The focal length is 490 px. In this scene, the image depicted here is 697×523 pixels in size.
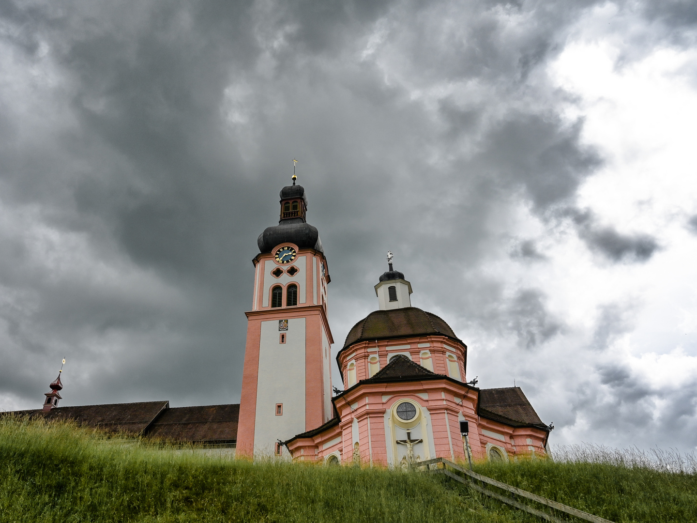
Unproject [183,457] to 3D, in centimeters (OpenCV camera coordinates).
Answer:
(-515, 611, 1499)

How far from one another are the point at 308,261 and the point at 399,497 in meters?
26.2

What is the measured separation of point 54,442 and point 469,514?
11451 millimetres

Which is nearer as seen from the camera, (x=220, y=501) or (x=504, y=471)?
(x=220, y=501)

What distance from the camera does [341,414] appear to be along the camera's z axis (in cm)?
2582

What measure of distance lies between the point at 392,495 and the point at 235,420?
27.3 meters

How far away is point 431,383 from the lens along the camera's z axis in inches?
927

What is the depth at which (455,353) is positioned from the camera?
31.2 m

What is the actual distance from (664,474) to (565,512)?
20.4 feet

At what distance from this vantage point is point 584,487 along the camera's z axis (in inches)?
545

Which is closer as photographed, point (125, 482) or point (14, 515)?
point (14, 515)

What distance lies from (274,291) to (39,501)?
26.4 meters

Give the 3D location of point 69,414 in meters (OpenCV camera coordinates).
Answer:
(-24.38, 13.37, 41.74)

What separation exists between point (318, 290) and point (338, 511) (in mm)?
25343

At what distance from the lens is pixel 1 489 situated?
36.8 ft

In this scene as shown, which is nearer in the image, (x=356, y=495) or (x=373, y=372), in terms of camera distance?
(x=356, y=495)

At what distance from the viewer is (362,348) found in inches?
1234

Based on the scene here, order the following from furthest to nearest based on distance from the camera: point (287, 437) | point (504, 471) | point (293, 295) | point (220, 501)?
point (293, 295)
point (287, 437)
point (504, 471)
point (220, 501)

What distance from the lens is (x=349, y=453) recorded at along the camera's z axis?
24.5 m

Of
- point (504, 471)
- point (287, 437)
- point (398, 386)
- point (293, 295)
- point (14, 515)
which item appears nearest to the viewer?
point (14, 515)

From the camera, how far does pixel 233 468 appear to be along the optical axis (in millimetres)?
14894

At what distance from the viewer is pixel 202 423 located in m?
38.3

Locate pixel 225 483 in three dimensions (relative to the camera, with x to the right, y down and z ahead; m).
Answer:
(-3.49, 6.31, 13.71)
